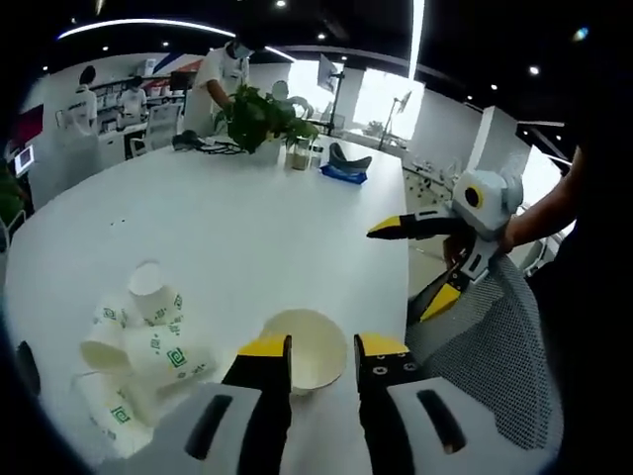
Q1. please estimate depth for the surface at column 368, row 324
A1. 274 mm.

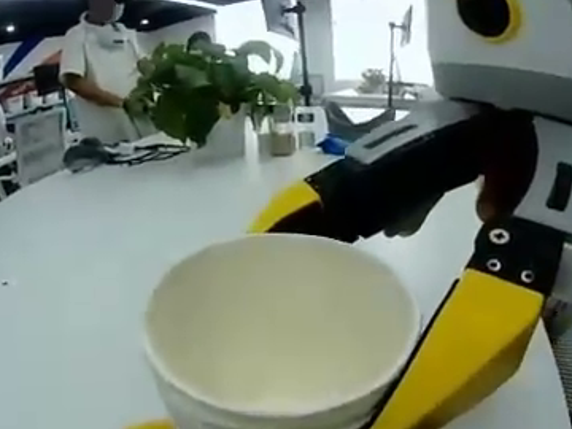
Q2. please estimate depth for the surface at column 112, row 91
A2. 1357 mm.

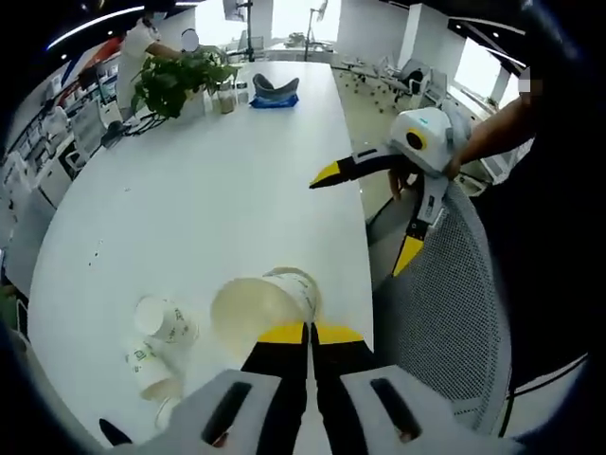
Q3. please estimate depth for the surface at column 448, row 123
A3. 151 mm.

